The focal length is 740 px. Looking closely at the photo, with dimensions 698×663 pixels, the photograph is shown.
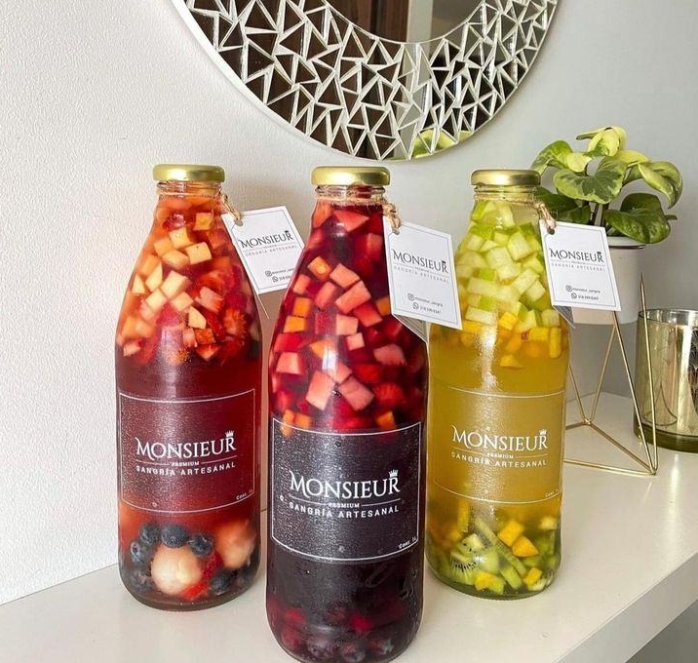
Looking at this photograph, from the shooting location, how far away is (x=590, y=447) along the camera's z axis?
1072mm

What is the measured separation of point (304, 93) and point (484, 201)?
0.77 ft

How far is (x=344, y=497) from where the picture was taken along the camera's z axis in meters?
0.54

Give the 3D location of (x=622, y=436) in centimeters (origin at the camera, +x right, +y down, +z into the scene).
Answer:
(41, 16, 111)

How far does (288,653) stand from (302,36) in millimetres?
578

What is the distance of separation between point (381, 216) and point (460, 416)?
20 centimetres

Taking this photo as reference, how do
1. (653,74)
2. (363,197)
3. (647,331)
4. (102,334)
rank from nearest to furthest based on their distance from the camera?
(363,197), (102,334), (647,331), (653,74)

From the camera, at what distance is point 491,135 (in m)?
1.00

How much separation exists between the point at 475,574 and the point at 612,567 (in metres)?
0.16

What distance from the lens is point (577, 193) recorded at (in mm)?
933

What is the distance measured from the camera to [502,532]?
658mm

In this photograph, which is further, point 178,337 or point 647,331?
point 647,331

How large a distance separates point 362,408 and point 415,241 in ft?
0.45

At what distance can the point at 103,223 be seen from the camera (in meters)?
0.65

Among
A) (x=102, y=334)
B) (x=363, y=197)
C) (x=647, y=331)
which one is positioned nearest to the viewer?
(x=363, y=197)

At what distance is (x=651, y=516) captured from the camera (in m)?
0.85

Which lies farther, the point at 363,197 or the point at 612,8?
the point at 612,8

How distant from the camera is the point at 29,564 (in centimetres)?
65

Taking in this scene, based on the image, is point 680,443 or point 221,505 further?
point 680,443

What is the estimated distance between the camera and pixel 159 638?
592mm

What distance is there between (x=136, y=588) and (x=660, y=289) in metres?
1.17

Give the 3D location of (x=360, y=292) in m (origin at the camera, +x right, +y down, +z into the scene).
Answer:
(0.01, -0.03, 0.55)

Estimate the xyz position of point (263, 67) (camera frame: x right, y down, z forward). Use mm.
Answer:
(-84, -259, 729)
